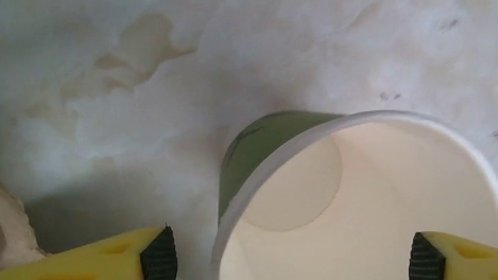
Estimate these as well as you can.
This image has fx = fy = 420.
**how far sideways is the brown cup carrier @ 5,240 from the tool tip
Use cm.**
Roughly 10.6 centimeters left.

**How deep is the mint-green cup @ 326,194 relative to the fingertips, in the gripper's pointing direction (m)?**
The mint-green cup @ 326,194 is 0.110 meters ahead.

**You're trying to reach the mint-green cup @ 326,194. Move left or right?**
Right, no doubt.

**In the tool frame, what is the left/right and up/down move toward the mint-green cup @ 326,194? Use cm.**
It's 1.8 centimeters right and 7.3 centimeters down in the gripper's frame.

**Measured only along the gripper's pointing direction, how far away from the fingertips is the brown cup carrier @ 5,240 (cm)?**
About 4.4 centimeters along the axis.

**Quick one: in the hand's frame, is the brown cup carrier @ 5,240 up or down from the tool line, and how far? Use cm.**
It's 4.2 centimeters down in the gripper's frame.

